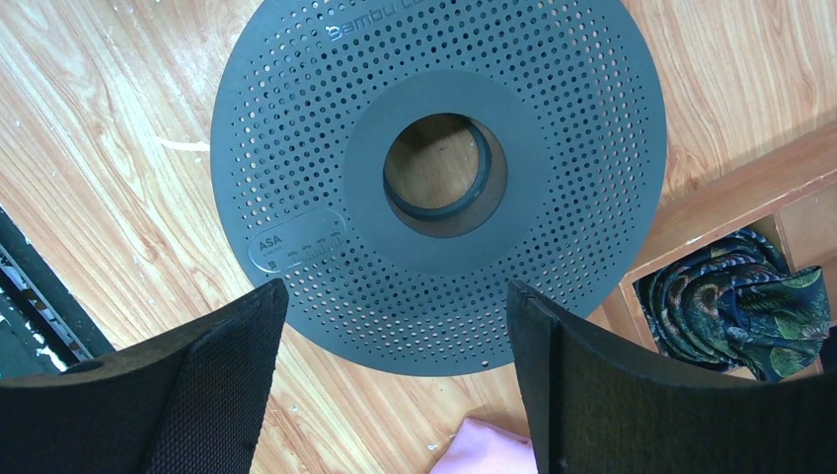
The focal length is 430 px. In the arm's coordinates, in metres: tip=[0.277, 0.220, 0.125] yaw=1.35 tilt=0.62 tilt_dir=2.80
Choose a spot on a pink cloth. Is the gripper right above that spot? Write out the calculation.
Pink cloth: at (490, 451)
Going straight down, the gripper lands at: (393, 252)
Gap right in the image ≈ 0.064 m
Gap up in the image ≈ -0.155 m
Image right, in the arm's axes = (cos(yaw), sin(yaw)) = (cos(1.35), sin(1.35)) = (0.219, 0.976)
Image up, in the arm's axes = (-sin(yaw), cos(yaw)) = (-0.976, 0.219)
Move = gap right * image right + gap up * image up = 0.064 * (0.219, 0.976) + (-0.155) * (-0.976, 0.219) = (0.165, 0.029) m
Goal = tip + move = (0.277, 0.220) + (0.165, 0.029) = (0.442, 0.249) m
Length of the move = sqrt(0.165^2 + 0.029^2) = 0.168 m
Lined up (within 0.02 m)? 0.168 >= 0.02, so no
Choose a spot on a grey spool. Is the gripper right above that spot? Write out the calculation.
Grey spool: at (346, 68)
Going straight down, the gripper lands at: (393, 252)
Gap right in the image ≈ -0.018 m
Gap up in the image ≈ 0.078 m
Image right, in the arm's axes = (cos(yaw), sin(yaw)) = (cos(1.35), sin(1.35)) = (0.219, 0.976)
Image up, in the arm's axes = (-sin(yaw), cos(yaw)) = (-0.976, 0.219)
Move = gap right * image right + gap up * image up = -0.018 * (0.219, 0.976) + 0.078 * (-0.976, 0.219) = (-0.080, 0.000) m
Goal = tip + move = (0.277, 0.220) + (-0.080, 0.000) = (0.197, 0.220) m
Length of the move = sqrt((-0.080)^2 + 0.000^2) = 0.080 m
Lined up (within 0.02 m)? 0.080 >= 0.02, so no
